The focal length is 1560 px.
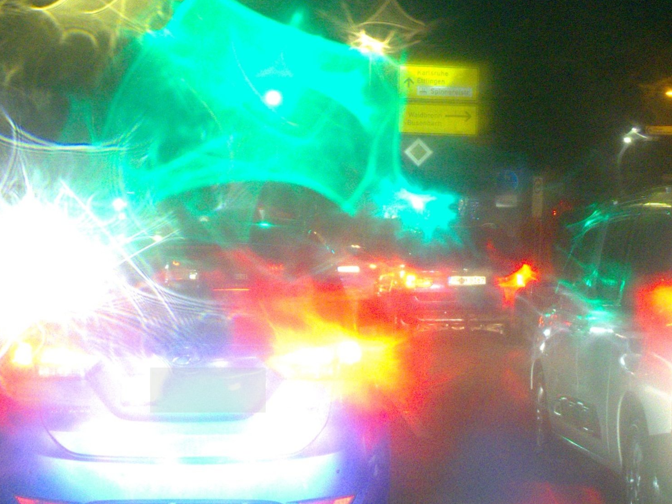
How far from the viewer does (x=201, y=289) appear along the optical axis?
6169 mm

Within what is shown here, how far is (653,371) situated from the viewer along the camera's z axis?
7.73 metres

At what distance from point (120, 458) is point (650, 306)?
2.53 meters

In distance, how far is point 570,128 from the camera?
39461 millimetres

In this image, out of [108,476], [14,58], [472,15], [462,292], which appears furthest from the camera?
[472,15]

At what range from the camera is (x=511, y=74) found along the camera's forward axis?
43452 mm

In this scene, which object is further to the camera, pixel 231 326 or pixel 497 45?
pixel 497 45

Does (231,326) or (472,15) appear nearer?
(231,326)

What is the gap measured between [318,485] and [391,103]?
1484 inches

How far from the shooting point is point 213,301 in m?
6.15

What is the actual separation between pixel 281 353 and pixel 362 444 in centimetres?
48

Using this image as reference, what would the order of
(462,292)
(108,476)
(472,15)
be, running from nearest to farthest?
(108,476), (462,292), (472,15)

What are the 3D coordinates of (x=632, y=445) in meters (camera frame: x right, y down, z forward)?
(1.52, 0.99, 8.02)

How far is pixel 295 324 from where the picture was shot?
6124mm

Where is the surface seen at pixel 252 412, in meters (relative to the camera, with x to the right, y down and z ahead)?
(-0.33, 0.63, 6.10)

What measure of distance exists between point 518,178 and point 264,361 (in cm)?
3389

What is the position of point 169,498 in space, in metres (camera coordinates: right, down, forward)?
(-0.65, 0.95, 6.05)

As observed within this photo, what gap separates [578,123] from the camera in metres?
43.2

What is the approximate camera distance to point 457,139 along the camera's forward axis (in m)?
43.5

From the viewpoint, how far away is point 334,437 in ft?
20.3

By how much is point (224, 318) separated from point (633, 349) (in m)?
2.96

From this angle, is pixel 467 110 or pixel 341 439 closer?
pixel 341 439

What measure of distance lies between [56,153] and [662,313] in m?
11.2
